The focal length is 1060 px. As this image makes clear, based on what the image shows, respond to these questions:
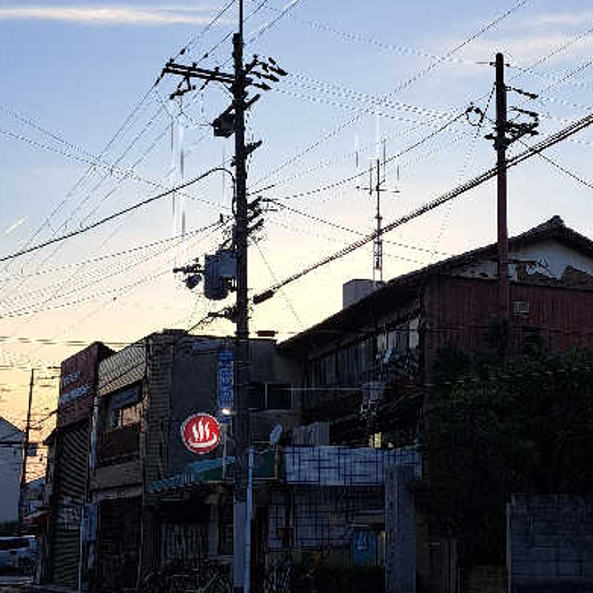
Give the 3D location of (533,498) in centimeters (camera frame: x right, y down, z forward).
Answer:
(427, 364, 1892)

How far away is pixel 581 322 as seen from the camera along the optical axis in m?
32.3

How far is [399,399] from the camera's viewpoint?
29.2m

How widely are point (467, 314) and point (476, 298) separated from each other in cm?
65

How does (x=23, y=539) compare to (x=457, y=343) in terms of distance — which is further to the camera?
(x=23, y=539)

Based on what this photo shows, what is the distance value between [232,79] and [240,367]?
26.4ft

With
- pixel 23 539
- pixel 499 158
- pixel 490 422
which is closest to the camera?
pixel 490 422

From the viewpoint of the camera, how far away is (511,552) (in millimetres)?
18454

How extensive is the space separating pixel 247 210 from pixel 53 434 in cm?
3052

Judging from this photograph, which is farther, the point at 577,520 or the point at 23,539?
the point at 23,539

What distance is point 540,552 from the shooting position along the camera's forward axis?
1860cm

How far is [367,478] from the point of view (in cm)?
2772

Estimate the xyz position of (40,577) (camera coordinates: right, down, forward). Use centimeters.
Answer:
(-1238, 1363, 5272)

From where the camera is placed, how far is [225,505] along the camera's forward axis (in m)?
36.4

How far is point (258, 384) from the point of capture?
39879mm

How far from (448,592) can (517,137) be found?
1306 centimetres

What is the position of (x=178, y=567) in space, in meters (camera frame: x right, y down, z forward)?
(-3.67, 8.49, 33.62)

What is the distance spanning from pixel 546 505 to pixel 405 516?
24.8ft

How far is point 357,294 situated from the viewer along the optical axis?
37353mm

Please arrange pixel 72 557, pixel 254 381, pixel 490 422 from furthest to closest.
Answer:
pixel 72 557 > pixel 254 381 > pixel 490 422

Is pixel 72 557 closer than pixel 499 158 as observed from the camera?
No

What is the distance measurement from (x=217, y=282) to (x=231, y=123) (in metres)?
4.56

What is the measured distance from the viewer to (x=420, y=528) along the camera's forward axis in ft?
87.6
